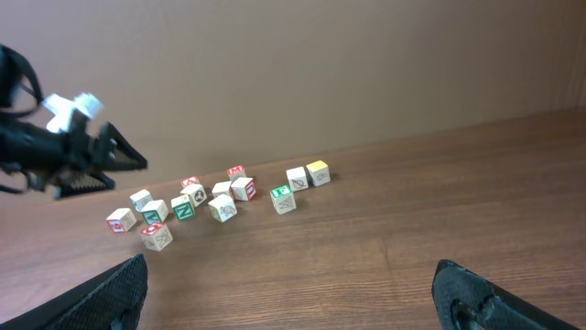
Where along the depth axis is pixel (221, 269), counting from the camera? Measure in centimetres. Approx. 38 cm.
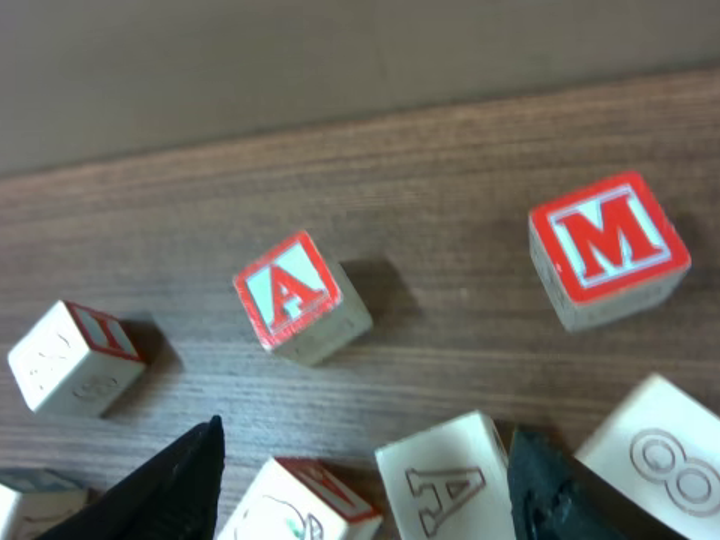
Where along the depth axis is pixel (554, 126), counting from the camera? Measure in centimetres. Approx. 17 cm.
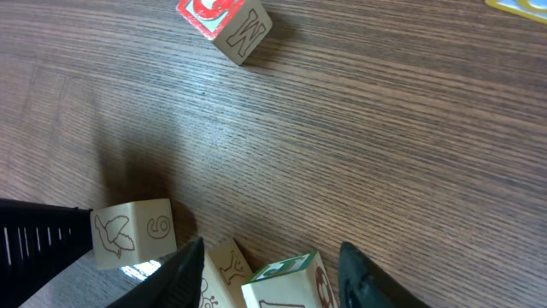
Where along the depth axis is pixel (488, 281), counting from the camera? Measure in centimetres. Approx. 11 cm.
